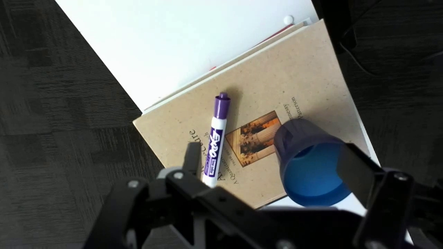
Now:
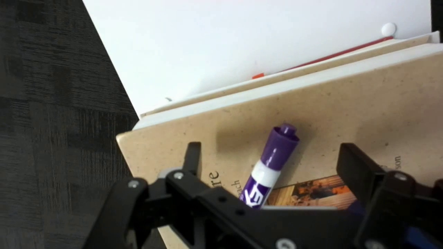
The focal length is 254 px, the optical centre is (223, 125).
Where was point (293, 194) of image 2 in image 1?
[241, 133]
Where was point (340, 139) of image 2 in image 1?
[256, 94]
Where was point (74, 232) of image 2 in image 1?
hidden
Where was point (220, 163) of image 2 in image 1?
[194, 124]
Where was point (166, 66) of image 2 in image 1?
[153, 77]
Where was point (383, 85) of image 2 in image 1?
[269, 59]
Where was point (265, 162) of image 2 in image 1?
[216, 116]
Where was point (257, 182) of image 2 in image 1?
[215, 129]
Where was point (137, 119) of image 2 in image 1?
hidden
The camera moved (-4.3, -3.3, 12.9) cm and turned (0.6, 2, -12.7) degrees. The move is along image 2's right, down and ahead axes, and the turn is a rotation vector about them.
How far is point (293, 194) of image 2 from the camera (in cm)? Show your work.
Match in image 1: (241, 133)
Lens distortion: small
With the camera's turn undone = (241, 133) rotated by (-0.6, -2, 12.7) degrees = (230, 138)
Shift in x = 230 - 293 = -63 px
Pixels from centre = 230 - 223 = 7 px
Depth = (focal length × move right - pixels from centre × move ahead) / shift = (254 × (-4.3) - 7 × 12.9) / (-63) = (-1092.2 - 90.3) / (-63) = -1182.5 / (-63) = 18.8 cm
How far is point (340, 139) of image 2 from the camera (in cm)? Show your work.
Match in image 1: (256, 94)
Lens distortion: small
With the camera's turn undone = (256, 94) rotated by (-0.6, -2, 12.7) degrees = (253, 104)
Shift in x = 253 - 340 = -87 px
Pixels from centre = 253 - 223 = 30 px
Depth = (focal length × move right - pixels from centre × move ahead) / shift = (254 × (-4.3) - 30 × 12.9) / (-87) = (-1092.2 - 387) / (-87) = -1479.2 / (-87) = 17.0 cm
